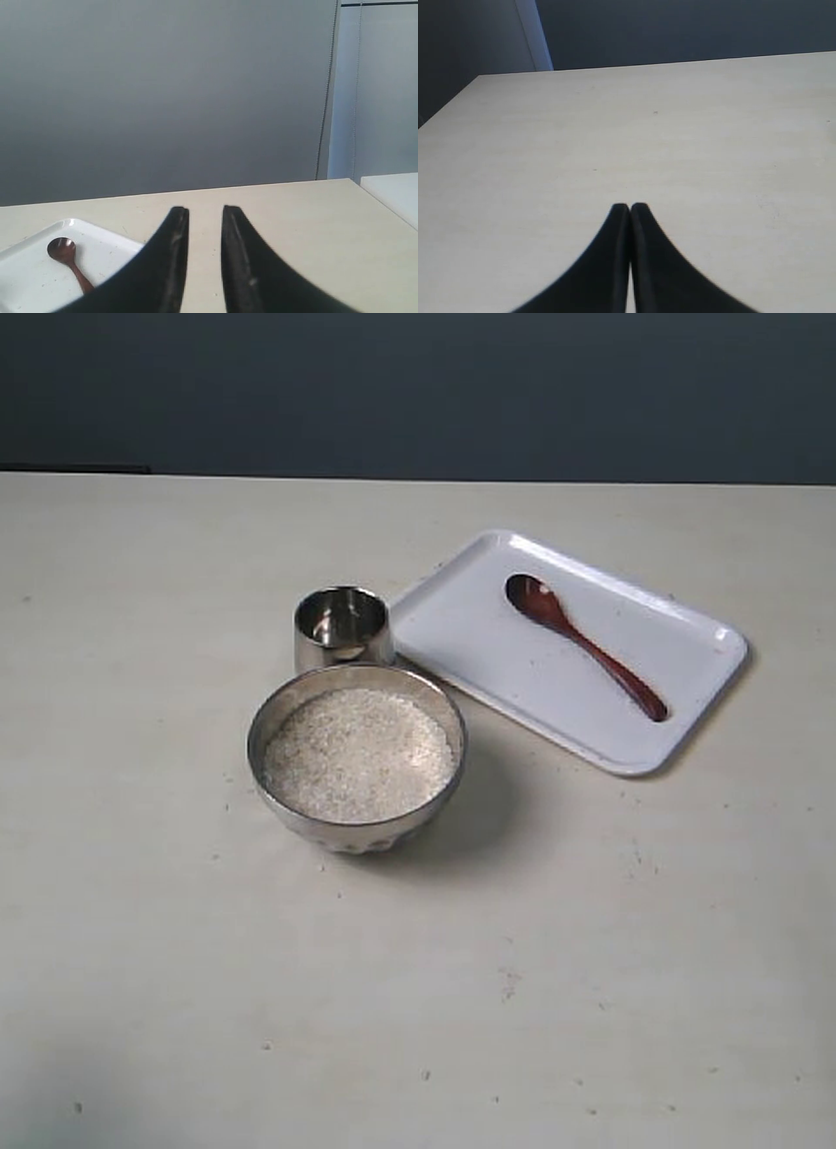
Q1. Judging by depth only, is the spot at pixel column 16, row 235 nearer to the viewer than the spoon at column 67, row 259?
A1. no

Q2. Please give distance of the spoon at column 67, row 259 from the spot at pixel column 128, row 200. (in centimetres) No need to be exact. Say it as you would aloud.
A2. twenty-one centimetres

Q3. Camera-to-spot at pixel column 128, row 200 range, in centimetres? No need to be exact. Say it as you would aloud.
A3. seventy centimetres

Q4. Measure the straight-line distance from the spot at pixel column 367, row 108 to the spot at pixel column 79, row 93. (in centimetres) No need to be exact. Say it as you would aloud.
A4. eighty-three centimetres

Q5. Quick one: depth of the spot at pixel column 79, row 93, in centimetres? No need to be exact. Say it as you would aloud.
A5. eighty-eight centimetres

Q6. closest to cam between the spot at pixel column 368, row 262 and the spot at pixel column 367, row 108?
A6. the spot at pixel column 368, row 262

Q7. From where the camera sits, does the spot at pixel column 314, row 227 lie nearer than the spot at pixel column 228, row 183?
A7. yes

